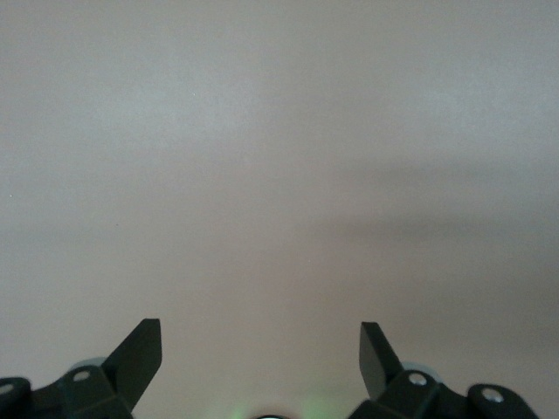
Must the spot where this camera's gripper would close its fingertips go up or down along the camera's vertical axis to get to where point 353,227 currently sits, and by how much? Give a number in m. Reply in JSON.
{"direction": "up", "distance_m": 0.037}

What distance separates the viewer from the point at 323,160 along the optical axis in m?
0.572

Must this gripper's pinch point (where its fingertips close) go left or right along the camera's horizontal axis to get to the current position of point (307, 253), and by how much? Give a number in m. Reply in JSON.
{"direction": "right", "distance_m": 0.055}

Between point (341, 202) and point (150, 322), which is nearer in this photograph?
point (150, 322)

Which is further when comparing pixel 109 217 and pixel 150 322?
pixel 109 217

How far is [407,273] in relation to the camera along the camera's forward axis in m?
0.610

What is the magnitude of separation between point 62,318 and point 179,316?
0.758 ft

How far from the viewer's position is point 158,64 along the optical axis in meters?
0.547

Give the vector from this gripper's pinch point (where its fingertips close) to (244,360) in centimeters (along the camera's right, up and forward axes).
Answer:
(-6.4, -22.5, 49.4)

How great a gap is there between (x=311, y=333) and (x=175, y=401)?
12.50 inches

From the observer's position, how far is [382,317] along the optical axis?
2.065ft

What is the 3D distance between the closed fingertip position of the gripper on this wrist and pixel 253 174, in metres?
0.438

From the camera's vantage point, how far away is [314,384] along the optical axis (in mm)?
665

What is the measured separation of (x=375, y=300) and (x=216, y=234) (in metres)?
0.315

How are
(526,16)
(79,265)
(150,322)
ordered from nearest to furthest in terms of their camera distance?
(150,322), (526,16), (79,265)

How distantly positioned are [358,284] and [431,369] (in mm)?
231

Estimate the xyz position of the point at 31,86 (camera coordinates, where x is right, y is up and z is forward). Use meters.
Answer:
(-0.420, 0.212, 0.561)

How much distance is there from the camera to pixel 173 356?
26.06 inches

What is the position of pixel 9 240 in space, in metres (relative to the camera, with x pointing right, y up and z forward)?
(-0.505, -0.050, 0.620)

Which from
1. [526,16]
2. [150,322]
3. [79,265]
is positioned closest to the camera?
[150,322]

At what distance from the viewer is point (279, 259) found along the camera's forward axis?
0.612 meters

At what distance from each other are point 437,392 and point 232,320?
1.901 feet

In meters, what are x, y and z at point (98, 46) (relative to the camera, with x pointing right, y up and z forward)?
(-0.299, 0.271, 0.545)

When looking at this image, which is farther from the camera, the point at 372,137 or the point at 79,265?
the point at 79,265

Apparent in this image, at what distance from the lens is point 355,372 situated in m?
0.656

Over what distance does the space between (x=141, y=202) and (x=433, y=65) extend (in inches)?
21.24

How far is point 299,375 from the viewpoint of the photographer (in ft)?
2.171
